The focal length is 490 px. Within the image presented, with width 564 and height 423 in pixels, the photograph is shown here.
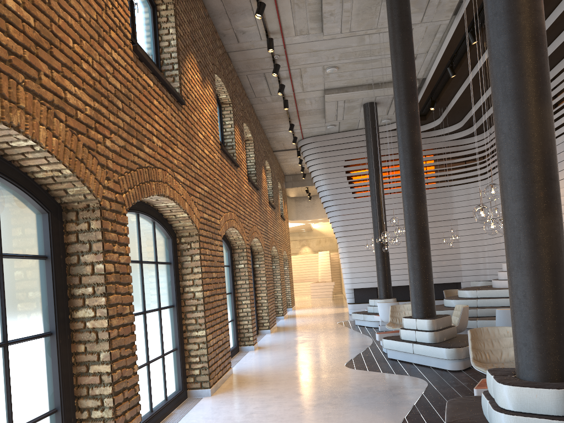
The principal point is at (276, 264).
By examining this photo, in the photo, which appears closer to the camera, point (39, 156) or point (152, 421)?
point (39, 156)

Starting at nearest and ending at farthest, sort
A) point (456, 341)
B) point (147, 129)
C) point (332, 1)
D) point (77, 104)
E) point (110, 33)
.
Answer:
point (77, 104)
point (110, 33)
point (147, 129)
point (456, 341)
point (332, 1)

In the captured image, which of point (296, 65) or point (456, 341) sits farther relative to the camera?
point (296, 65)

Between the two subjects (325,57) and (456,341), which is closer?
(456,341)

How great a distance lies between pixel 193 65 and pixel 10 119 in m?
4.71

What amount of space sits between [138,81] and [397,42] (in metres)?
4.74

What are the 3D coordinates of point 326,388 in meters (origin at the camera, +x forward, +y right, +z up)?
(6.48, 0.67, -1.66)

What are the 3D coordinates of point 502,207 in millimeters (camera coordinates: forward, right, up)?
(3486, 1620, 403)

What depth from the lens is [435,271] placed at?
15.5m

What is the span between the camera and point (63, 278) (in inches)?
147

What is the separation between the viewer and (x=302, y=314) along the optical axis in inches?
719

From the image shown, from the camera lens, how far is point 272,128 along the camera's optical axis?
15.2 meters

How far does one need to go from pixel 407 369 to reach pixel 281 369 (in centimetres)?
202

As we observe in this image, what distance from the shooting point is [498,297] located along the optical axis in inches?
401

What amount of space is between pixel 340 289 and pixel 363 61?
25.2 metres

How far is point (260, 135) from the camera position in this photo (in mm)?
14499

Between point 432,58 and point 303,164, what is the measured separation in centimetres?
992

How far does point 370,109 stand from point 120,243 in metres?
10.5

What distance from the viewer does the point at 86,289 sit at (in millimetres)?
3762

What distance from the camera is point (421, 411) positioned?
517 cm

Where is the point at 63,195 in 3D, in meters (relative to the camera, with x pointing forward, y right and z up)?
(3.65, -1.60, 0.52)

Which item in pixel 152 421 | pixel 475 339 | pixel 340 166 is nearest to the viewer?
pixel 152 421

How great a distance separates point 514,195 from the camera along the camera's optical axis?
3.34 m
